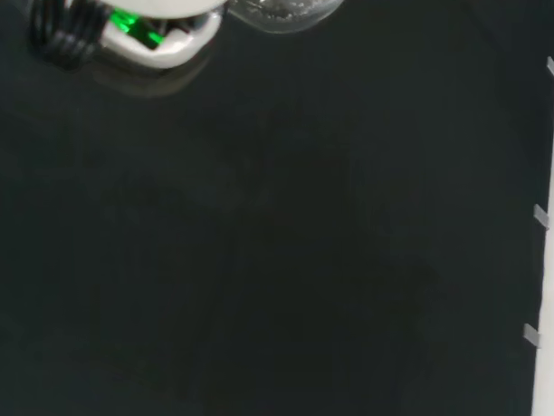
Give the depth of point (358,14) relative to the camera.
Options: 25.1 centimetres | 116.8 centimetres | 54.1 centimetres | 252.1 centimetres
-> 54.1 centimetres
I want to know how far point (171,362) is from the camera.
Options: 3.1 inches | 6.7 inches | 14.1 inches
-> 14.1 inches
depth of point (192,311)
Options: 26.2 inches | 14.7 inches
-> 14.7 inches
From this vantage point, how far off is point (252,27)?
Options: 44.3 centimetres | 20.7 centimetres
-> 44.3 centimetres
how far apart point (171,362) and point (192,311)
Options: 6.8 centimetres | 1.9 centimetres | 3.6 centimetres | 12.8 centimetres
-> 3.6 centimetres
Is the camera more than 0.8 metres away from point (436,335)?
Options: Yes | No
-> No
